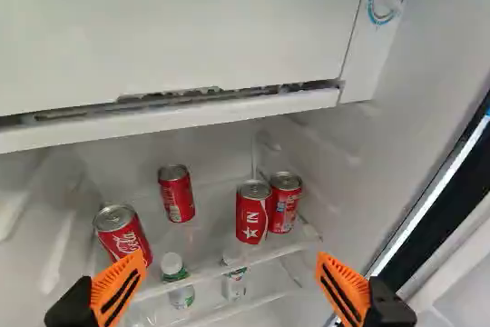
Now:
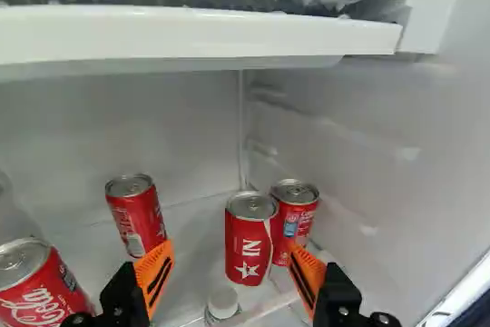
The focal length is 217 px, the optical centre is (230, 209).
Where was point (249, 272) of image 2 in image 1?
[251, 234]
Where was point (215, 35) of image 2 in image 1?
[231, 113]
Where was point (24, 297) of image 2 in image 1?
[124, 235]
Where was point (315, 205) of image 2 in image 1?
[298, 191]
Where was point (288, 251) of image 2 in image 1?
[279, 222]
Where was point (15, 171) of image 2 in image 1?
[91, 158]
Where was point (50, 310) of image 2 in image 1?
[134, 245]
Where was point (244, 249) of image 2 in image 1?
[248, 218]
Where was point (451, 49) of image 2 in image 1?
[377, 99]
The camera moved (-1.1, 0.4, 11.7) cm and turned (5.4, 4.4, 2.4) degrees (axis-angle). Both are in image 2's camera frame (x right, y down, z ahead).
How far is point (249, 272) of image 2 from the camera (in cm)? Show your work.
In image 1: (251, 234)
Lens distortion: small
Without the rotation = (251, 234) rotated by (-5.4, -4.4, -2.4) degrees = (236, 254)
Parallax in y = 254 - 272 = -18 px
Pixels from centre = 254 - 209 = 45 px
Depth = (focal length · move down - pixels from centre · move ahead) / parallax = (217 · 0.4 - 45 · 11.7) / (-18) = (86.8 - 526.5) / (-18) = -439.7 / (-18) = 24.4 cm
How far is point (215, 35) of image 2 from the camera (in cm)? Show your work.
In image 1: (231, 113)
Lens distortion: small
Without the rotation = (231, 113) rotated by (-5.4, -4.4, -2.4) degrees = (211, 137)
Parallax in y = 137 - 35 = 102 px
Pixels from centre = 137 - 209 = -72 px
Depth = (focal length · move down - pixels from centre · move ahead) / parallax = (217 · 0.4 - (-72) · 11.7) / 102 = (86.8 - (-842.4)) / 102 = 929.2 / 102 = 9.1 cm
